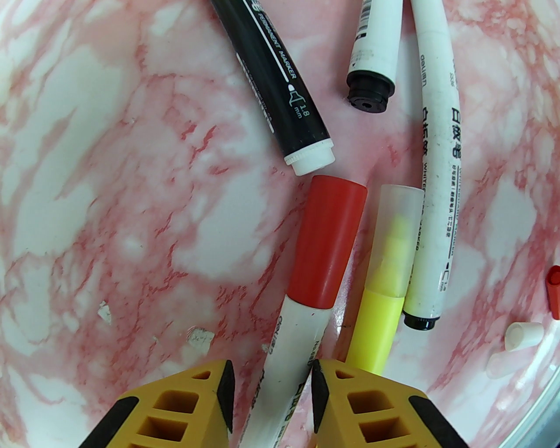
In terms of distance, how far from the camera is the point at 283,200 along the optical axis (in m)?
0.094

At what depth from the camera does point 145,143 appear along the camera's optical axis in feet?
0.290

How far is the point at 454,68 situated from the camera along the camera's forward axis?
0.268 ft

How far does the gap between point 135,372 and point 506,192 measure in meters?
0.180

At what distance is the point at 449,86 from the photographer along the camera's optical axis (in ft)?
0.266

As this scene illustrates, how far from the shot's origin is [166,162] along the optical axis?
9.0 cm

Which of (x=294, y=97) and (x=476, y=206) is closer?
(x=294, y=97)

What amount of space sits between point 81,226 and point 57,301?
0.113 ft

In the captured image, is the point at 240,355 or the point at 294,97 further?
the point at 240,355

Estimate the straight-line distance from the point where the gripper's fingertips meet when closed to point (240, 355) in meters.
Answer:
0.009

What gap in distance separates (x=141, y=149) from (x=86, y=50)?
0.054 metres

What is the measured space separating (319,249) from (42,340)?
0.123 metres

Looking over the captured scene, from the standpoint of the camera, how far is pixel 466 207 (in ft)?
0.334

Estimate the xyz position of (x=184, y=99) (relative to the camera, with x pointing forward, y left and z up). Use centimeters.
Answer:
(8.8, 2.9, 4.2)

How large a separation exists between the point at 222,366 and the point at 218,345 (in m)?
0.016

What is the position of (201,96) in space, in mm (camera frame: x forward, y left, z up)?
(88, 23, 42)

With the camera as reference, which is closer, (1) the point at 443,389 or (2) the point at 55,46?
(2) the point at 55,46

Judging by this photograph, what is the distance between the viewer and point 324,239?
8.4cm

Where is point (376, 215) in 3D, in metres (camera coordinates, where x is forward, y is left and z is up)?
(0.098, -0.036, 0.003)

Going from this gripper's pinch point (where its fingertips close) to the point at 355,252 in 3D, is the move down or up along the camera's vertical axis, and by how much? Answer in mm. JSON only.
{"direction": "up", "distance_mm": 37}

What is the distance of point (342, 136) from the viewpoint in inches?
3.70

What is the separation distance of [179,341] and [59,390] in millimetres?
79

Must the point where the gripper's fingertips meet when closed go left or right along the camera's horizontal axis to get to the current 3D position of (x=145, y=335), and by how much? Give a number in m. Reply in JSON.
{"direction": "left", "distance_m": 0.041}

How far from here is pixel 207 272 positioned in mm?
94

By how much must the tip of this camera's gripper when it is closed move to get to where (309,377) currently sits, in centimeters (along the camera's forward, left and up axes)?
(0.9, -2.0, -1.2)
